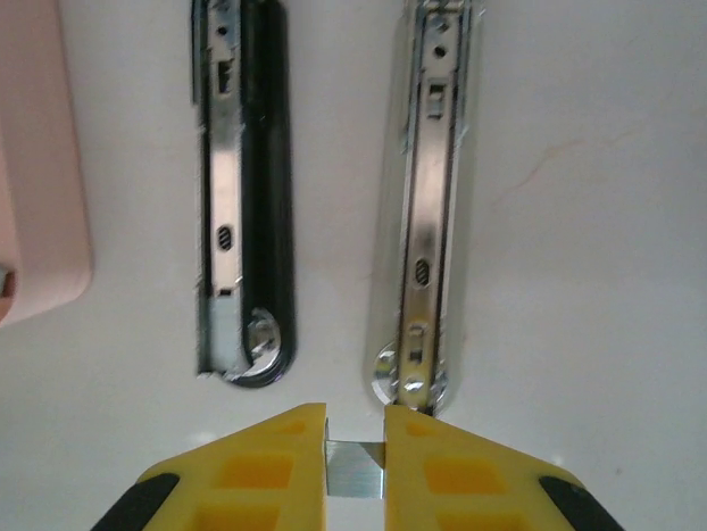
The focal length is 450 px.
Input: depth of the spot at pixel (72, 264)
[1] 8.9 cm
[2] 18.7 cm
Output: [2] 18.7 cm
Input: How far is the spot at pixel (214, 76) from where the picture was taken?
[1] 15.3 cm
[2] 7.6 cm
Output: [1] 15.3 cm
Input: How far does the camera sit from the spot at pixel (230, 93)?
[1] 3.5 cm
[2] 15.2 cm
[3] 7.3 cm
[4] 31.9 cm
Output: [2] 15.2 cm
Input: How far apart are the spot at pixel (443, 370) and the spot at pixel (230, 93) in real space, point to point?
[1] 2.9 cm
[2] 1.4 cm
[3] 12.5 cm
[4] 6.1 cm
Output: [3] 12.5 cm
